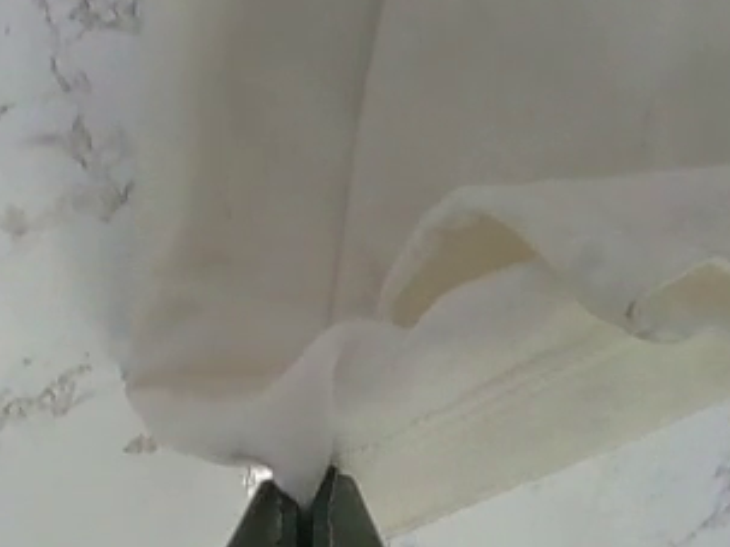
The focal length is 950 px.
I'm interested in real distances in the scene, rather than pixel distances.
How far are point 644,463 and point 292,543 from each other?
0.867 feet

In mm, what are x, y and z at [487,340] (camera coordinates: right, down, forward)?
(22, 12, 169)

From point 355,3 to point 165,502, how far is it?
0.163m

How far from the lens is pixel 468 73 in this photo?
282 millimetres

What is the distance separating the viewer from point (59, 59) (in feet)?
0.818

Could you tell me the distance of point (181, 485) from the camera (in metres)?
0.298

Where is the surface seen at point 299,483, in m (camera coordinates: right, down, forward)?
(-0.010, 0.031, 0.138)

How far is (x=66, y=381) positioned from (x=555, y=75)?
0.561ft

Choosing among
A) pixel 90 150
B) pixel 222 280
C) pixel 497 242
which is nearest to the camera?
pixel 497 242

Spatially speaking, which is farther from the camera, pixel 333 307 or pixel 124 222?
pixel 333 307

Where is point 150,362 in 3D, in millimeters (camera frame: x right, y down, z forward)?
(-65, 27, 281)

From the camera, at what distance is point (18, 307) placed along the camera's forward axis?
26.6 cm

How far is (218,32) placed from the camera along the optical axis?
258mm

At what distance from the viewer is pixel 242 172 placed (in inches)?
10.70

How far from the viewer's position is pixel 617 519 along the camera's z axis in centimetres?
35.3

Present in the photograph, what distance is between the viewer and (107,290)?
0.271 meters

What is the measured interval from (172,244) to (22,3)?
2.90 inches

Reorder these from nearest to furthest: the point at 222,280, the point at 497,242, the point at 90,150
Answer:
the point at 497,242 < the point at 90,150 < the point at 222,280

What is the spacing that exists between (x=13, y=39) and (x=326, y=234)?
10.0 centimetres

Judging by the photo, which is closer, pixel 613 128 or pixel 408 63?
pixel 408 63

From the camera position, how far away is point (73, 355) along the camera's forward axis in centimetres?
27.4

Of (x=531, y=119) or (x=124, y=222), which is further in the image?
(x=531, y=119)
